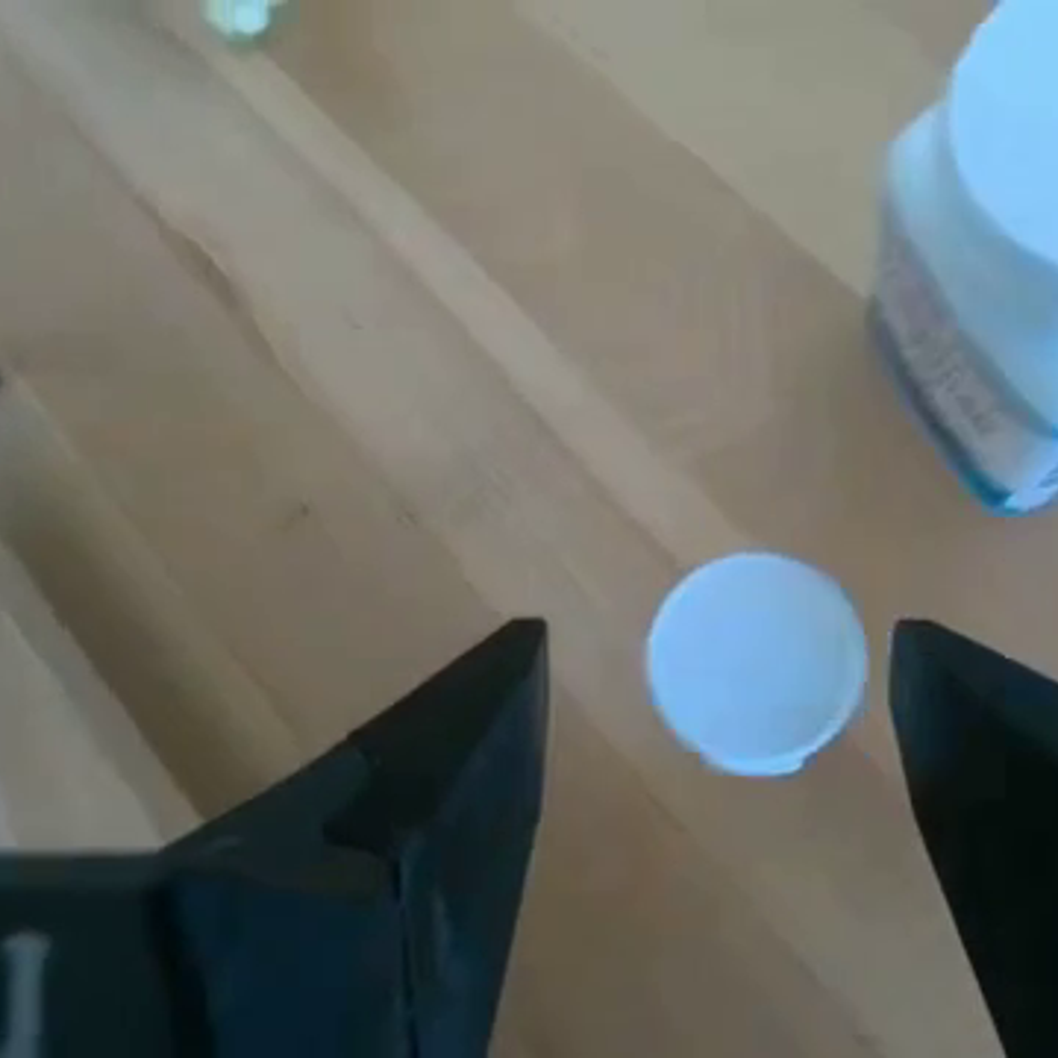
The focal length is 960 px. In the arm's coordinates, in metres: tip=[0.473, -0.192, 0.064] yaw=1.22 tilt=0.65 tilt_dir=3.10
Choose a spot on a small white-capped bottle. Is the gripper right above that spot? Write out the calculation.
Small white-capped bottle: pixel (756, 662)
Where the gripper would land: (719, 687)
Error right in the image ≈ 0.004 m
Error up in the image ≈ 0.003 m
Image right, in the arm's axes = (cos(yaw), sin(yaw)) = (cos(1.22), sin(1.22)) = (0.344, 0.939)
Image up, in the arm's axes = (-sin(yaw), cos(yaw)) = (-0.939, 0.344)
Move = error right · image right + error up · image up = 0.004 · (0.344, 0.939) + 0.003 · (-0.939, 0.344) = (-0.001, 0.005) m
New position = tip + move = (0.473, -0.192) + (-0.001, 0.005) = (0.472, -0.187) m
Distance to move = √((-0.001)² + 0.005²) = 0.005 m
Lined up (within 0.02 m)? 0.005 < 0.02, so yes
